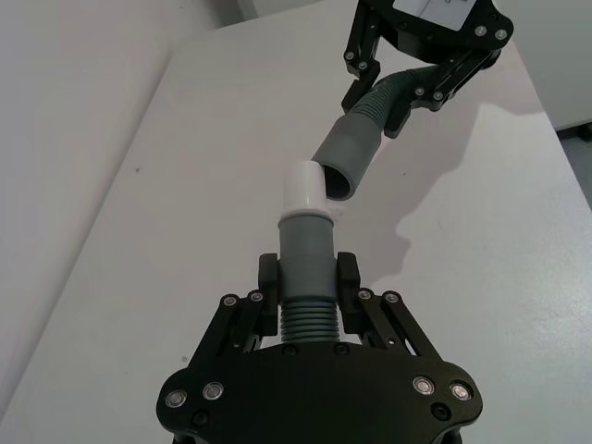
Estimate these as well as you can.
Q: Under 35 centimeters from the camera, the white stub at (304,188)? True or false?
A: True
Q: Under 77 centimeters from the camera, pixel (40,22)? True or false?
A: True
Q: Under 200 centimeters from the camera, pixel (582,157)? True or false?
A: True
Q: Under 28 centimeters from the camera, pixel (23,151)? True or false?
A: False
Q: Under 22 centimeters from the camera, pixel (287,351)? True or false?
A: True
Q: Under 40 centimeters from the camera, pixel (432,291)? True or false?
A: True
